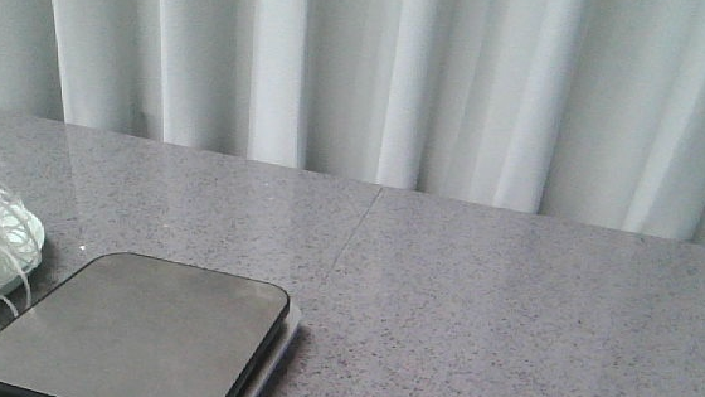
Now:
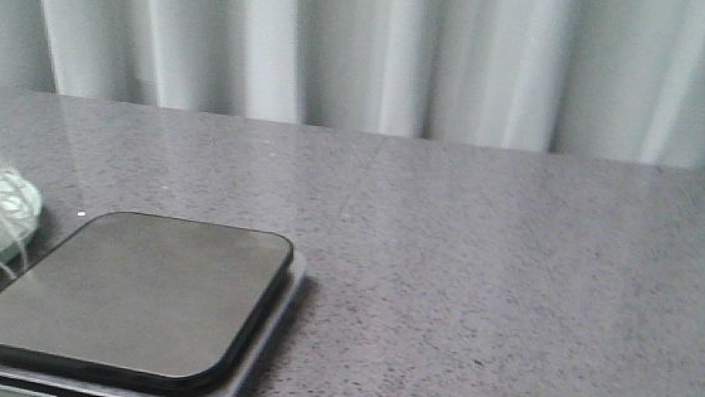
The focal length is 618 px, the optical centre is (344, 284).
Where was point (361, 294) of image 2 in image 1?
[352, 348]
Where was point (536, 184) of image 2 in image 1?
[524, 246]
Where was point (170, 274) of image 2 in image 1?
[170, 319]
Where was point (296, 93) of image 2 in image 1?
[298, 140]
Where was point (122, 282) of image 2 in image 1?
[123, 326]
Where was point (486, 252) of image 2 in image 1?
[474, 312]
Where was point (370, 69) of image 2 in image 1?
[372, 123]
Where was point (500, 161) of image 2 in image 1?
[491, 221]
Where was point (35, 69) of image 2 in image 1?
[44, 95]
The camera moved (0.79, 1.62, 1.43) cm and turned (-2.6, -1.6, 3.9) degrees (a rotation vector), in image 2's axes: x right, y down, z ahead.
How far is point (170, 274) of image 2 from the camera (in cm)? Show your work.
Same point in image 1: (170, 319)
Lens distortion: small
Corrected for the turn = (170, 319) rotated by (2.6, 1.6, -3.9) degrees = (191, 302)
Shift in y = 302 - 274 = 28 px
Pixels from centre = 302 - 284 = 18 px
Depth = (focal length * move down - pixels from centre * move ahead) / shift = (618 * 1.62 - 18 * 1.43) / 28 = (1001.16 - 25.74) / 28 = 975.42 / 28 = 34.8 cm
